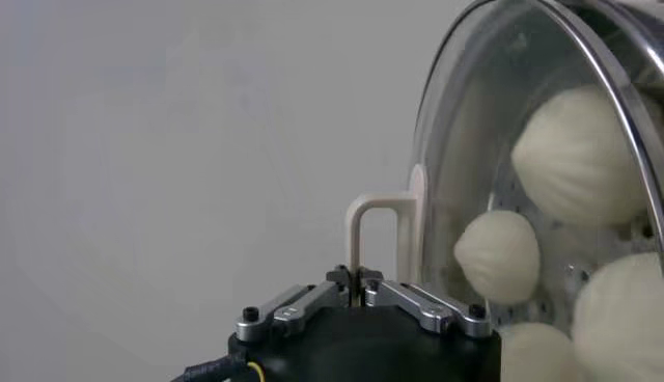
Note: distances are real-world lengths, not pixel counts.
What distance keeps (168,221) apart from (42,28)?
1.131ft

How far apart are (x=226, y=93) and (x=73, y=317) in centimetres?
44.7

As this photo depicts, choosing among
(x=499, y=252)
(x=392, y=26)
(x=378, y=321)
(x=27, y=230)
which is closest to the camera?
(x=378, y=321)

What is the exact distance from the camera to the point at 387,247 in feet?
1.754

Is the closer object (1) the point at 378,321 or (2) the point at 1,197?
(1) the point at 378,321

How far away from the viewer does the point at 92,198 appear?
53.8 centimetres

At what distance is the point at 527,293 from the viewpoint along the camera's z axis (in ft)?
0.906

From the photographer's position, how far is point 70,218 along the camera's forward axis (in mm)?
542

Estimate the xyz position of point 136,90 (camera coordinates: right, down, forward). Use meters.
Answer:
(-0.305, -0.158, 0.518)

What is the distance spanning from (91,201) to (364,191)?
0.434 metres

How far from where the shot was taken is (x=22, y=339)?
562mm

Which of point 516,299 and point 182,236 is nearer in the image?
point 516,299

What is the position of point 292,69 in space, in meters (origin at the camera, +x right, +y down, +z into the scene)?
(-0.065, -0.186, 0.508)

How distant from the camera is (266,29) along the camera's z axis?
1.645 feet

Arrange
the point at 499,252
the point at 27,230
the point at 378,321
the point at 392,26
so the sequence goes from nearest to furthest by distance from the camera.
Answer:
the point at 378,321, the point at 499,252, the point at 392,26, the point at 27,230

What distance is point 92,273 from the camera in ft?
1.804

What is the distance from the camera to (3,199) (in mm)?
541

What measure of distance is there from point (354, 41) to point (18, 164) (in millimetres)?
562

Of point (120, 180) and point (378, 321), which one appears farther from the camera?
point (120, 180)

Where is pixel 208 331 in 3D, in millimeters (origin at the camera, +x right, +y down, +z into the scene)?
(-207, 223, 551)

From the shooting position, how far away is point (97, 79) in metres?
0.518

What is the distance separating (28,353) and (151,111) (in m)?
0.456
